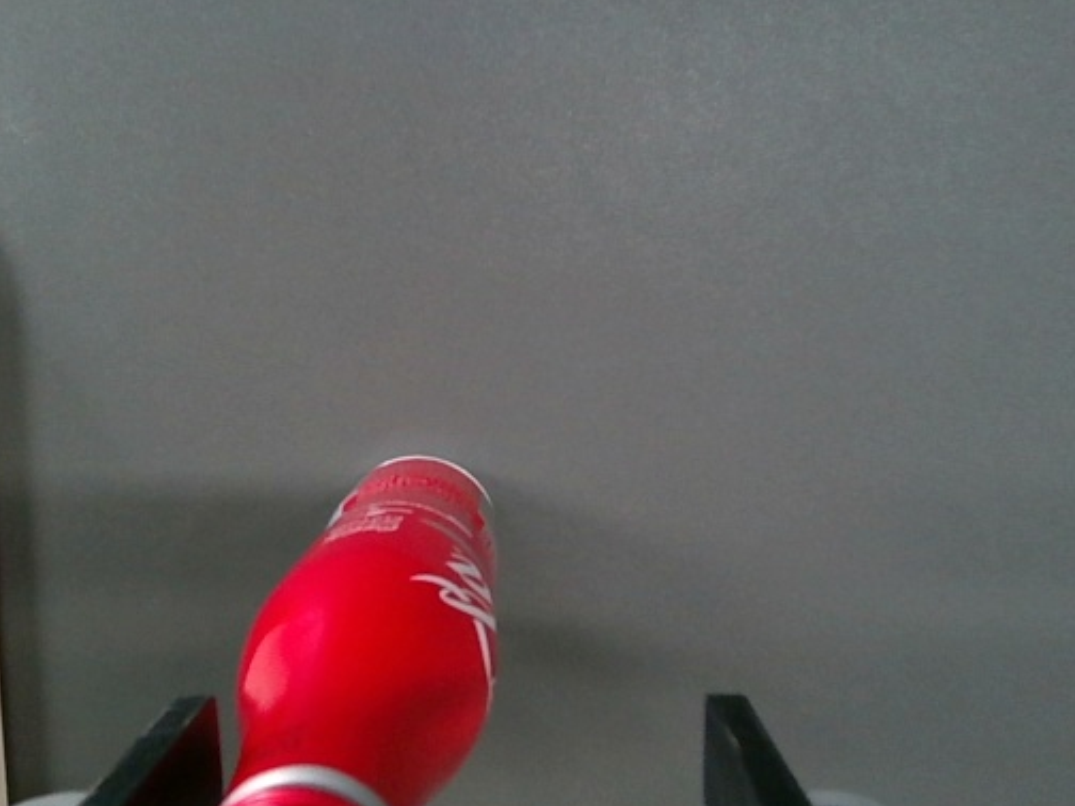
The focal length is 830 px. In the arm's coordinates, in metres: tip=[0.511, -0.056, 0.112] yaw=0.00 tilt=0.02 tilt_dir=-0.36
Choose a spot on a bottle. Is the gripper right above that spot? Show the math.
Bottle: at (370, 655)
Where the gripper would land: (453, 709)
Gap right in the picture: about -0.012 m
Gap up in the picture: about 0.019 m
Picture right, in the arm's axes = (cos(yaw), sin(yaw)) = (cos(0.00), sin(0.00)) = (1.000, 0.000)
Picture up, in the arm's axes = (-sin(yaw), cos(yaw)) = (0.000, 1.000)
Move = gap right * picture right + gap up * picture up = -0.012 * (1.000, 0.000) + 0.019 * (0.000, 1.000) = (-0.012, 0.019) m
New position = tip + move = (0.511, -0.056) + (-0.012, 0.019) = (0.499, -0.037) m
Length of the move = sqrt((-0.012)^2 + 0.019^2) = 0.022 m
Lined up (within 0.02 m)? 0.022 >= 0.02, so no
